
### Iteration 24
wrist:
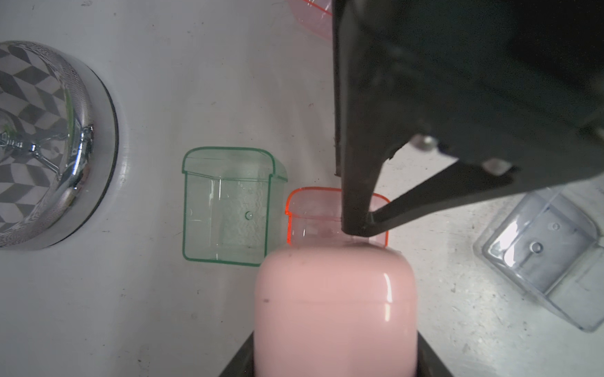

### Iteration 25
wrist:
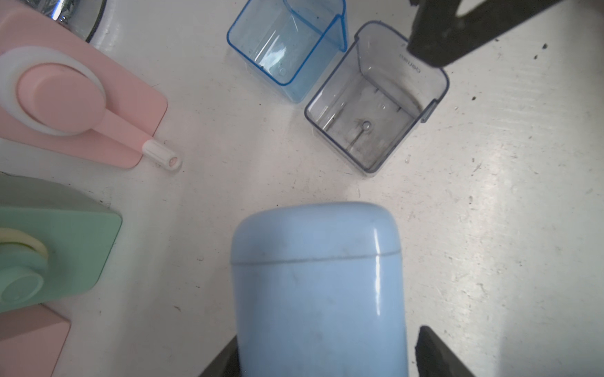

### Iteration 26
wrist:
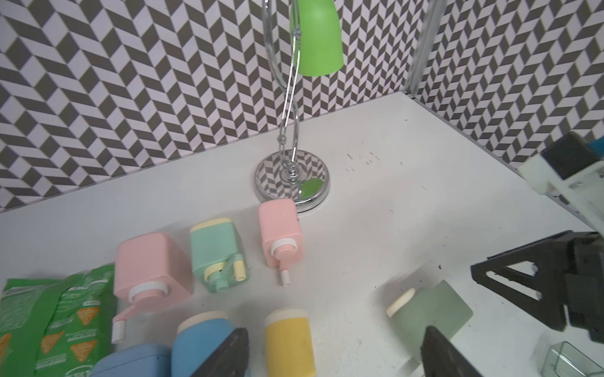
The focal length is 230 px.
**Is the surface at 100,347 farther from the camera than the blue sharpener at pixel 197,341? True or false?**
True.

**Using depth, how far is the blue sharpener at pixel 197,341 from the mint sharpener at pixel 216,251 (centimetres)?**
8.8 centimetres.

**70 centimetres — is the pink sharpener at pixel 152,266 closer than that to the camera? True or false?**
True.

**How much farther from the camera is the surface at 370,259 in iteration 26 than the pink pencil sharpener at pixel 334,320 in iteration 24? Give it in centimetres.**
29.3 centimetres.

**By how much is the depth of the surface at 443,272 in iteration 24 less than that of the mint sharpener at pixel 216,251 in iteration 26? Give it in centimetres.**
14.6 centimetres.

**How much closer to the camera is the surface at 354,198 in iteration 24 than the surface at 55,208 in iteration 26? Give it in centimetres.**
35.7 centimetres.

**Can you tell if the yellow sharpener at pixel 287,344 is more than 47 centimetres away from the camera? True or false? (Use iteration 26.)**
False.

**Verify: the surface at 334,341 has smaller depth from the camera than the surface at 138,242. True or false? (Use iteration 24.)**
True.

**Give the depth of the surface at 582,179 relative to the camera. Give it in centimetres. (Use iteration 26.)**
16.5 centimetres.

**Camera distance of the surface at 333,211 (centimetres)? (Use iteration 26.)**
42.3 centimetres.

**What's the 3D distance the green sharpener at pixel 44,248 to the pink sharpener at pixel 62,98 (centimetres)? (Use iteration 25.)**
7.4 centimetres.

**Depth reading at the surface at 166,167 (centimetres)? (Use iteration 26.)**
48.8 centimetres.

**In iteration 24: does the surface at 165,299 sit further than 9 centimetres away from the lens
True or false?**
True.

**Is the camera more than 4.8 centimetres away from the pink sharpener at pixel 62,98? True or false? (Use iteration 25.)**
True.

